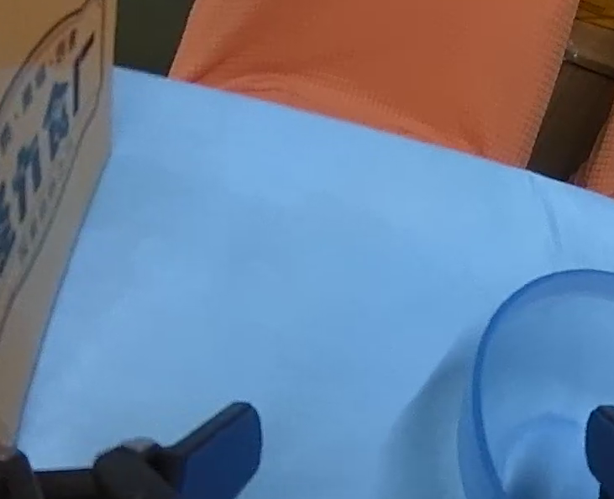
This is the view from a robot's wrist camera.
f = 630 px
Please report the distance between the lens and the spot at (65, 21). Give it in inches. Roughly is fine.
Answer: About 5 inches
Please report the distance between the lens and the spot at (146, 90). Give it in inches. Roughly is fine.
Answer: About 9 inches
Please report the distance between the lens and the spot at (338, 316). Give it in inches. Roughly is fine.
Answer: About 7 inches
